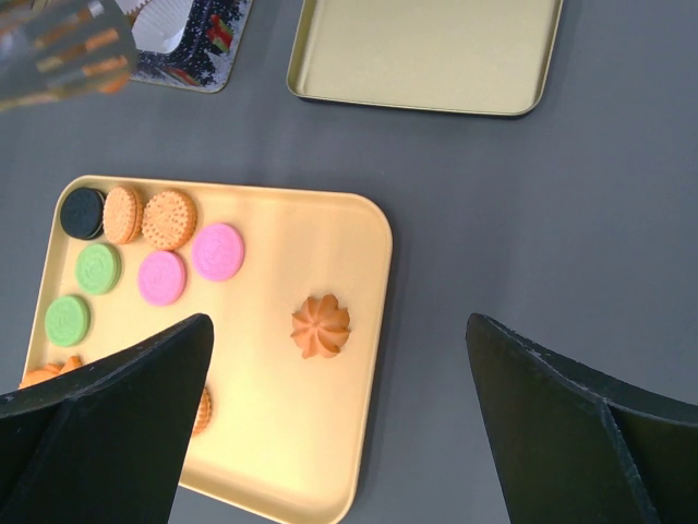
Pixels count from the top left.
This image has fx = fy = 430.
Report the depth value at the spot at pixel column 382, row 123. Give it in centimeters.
29.9cm
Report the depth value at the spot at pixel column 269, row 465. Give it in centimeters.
29.6cm
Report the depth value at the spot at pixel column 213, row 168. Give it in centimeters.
34.1cm
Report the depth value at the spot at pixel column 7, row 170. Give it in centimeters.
42.2cm
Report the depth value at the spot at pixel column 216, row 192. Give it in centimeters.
33.2cm
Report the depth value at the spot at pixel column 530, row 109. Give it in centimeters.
26.3cm
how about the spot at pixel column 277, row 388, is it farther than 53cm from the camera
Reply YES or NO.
NO
